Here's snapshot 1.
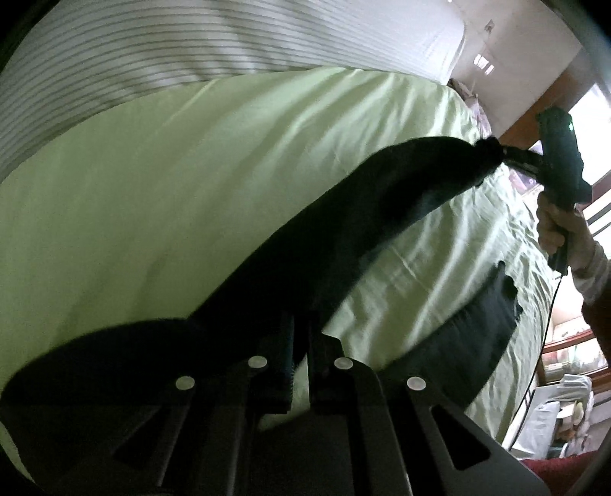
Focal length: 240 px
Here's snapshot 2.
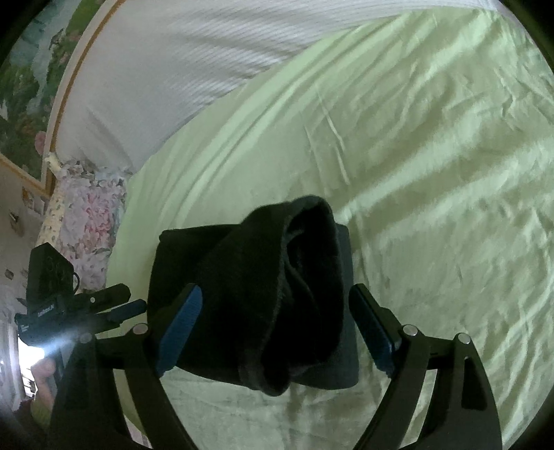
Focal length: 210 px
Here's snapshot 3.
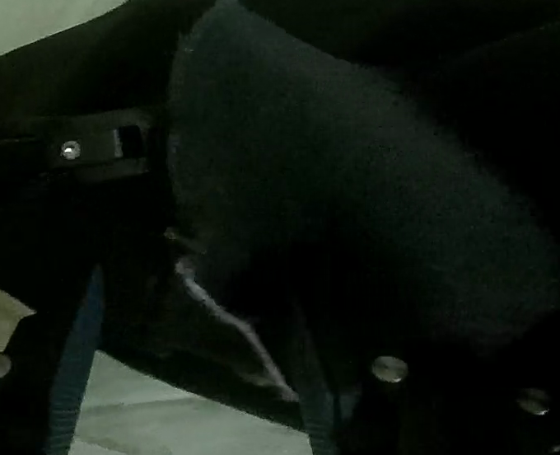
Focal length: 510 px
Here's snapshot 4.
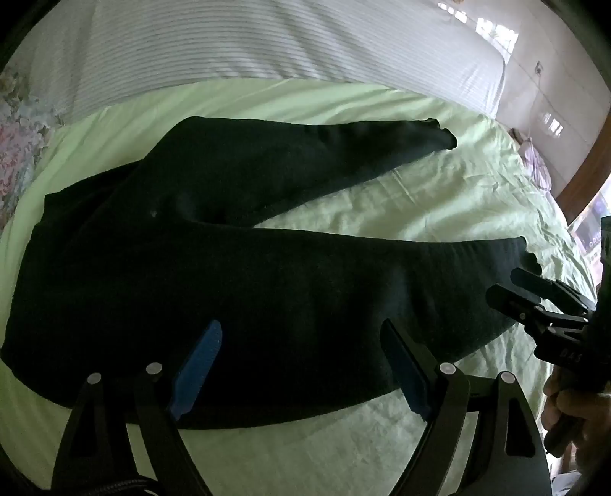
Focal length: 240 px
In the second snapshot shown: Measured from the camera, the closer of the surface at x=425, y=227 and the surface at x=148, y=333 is the surface at x=148, y=333.
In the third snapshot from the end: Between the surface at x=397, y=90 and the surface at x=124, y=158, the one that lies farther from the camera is the surface at x=124, y=158.
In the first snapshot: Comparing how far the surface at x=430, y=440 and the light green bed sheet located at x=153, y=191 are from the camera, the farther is the light green bed sheet located at x=153, y=191.
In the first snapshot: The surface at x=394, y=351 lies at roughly 218mm from the camera.
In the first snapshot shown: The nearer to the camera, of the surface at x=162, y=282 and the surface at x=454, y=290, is the surface at x=162, y=282.
